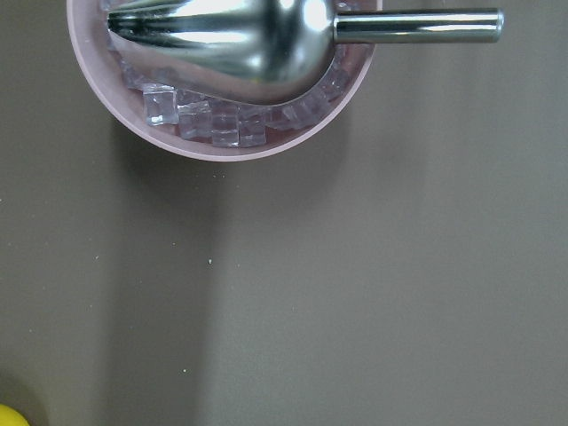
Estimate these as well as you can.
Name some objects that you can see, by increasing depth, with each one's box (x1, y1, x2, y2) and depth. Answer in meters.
- metal ice scoop: [107, 0, 504, 105], 0.253 m
- pink bowl: [67, 0, 382, 162], 0.276 m
- clear ice cube: [143, 83, 178, 126], 0.290 m
- clear ice cube: [177, 89, 205, 106], 0.290 m
- clear ice cube: [317, 62, 350, 101], 0.290 m
- clear ice cube: [119, 59, 153, 91], 0.293 m
- clear ice cube: [334, 44, 348, 65], 0.297 m
- clear ice cube: [266, 106, 293, 130], 0.301 m
- clear ice cube: [178, 100, 212, 139], 0.301 m
- clear ice cube: [239, 106, 267, 147], 0.306 m
- clear ice cube: [211, 101, 239, 147], 0.308 m

